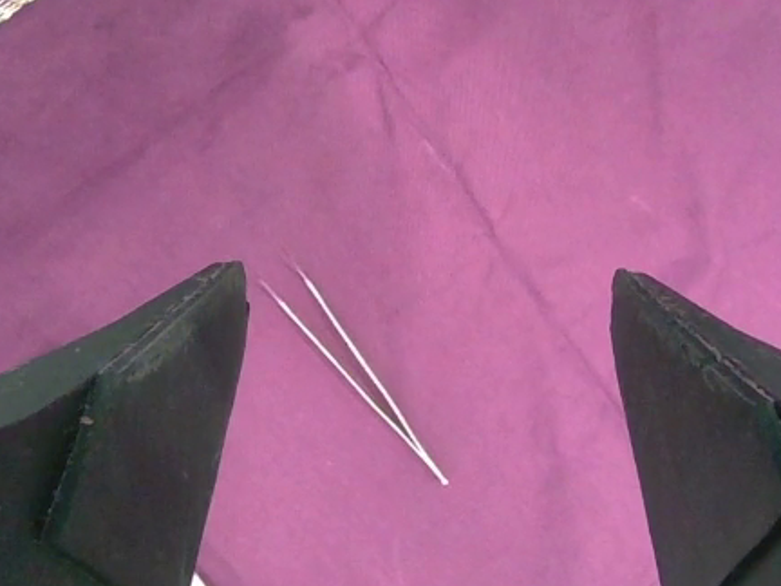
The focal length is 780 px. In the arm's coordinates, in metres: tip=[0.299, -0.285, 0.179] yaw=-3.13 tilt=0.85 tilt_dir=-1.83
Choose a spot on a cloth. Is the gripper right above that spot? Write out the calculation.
Cloth: pixel (713, 18)
Going straight down, the gripper lands at: (311, 210)
Error right in the picture ≈ 0.177 m
Error up in the picture ≈ 0.080 m
Picture right, in the arm's axes = (cos(yaw), sin(yaw)) = (cos(-3.13), sin(-3.13)) = (-1.000, -0.012)
Picture up, in the arm's axes = (-sin(yaw), cos(yaw)) = (0.012, -1.000)
Move = error right × picture right + error up × picture up = 0.177 × (-1.000, -0.012) + 0.080 × (0.012, -1.000) = (-0.176, -0.082) m
Goal = tip + move = (0.299, -0.285) + (-0.176, -0.082) = (0.123, -0.367) m
Length of the move = √((-0.176)² + (-0.082)²) = 0.194 m
Lined up (within 0.02 m)? 0.194 ≥ 0.02, so no
